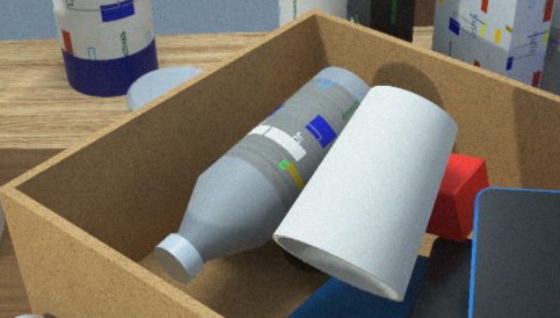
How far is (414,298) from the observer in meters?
0.509

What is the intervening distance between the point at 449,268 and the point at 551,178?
14.6 cm

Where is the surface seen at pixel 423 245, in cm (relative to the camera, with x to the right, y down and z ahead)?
(10.7, 6.4, 64.3)

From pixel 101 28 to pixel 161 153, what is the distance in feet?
0.727

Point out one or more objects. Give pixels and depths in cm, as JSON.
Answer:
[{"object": "phone", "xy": [536, 317], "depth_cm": 44.9}, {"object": "cup", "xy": [373, 193], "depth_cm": 46.2}]

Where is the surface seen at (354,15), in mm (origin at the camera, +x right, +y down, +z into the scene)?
(64, -124, 755)

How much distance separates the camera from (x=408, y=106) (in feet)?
1.578

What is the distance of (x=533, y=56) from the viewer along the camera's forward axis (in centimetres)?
69.7

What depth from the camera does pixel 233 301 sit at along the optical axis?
60.1 centimetres

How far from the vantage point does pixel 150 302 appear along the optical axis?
0.459 meters

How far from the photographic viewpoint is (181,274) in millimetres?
536

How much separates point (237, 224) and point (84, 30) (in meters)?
0.328

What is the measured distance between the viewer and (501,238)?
47.9 centimetres

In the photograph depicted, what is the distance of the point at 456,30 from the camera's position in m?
0.740
